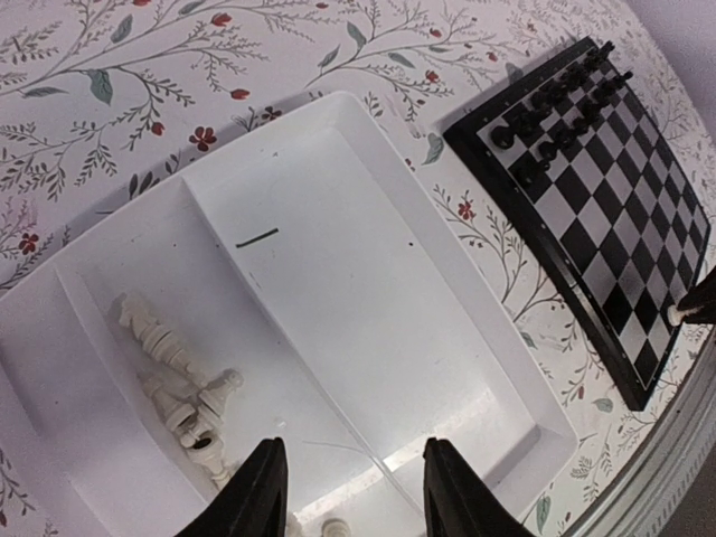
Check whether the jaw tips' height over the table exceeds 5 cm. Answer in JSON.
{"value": true}
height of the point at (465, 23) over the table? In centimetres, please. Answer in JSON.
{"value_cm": 0.0}
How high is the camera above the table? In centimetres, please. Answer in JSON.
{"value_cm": 20.9}
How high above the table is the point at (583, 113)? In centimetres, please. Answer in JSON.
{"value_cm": 1.7}
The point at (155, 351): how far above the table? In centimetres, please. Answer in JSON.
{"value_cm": 1.5}
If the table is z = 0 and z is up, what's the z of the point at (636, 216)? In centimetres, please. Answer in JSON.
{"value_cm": 1.7}
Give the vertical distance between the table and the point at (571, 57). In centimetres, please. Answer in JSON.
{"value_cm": 1.7}
